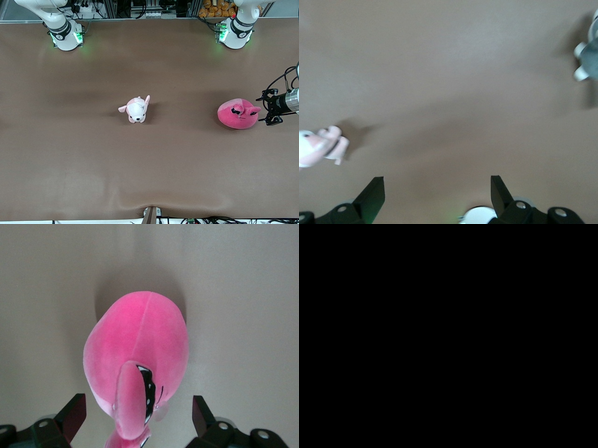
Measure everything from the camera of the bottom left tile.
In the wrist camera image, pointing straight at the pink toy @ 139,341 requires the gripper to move up.
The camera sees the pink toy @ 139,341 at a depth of 172mm.
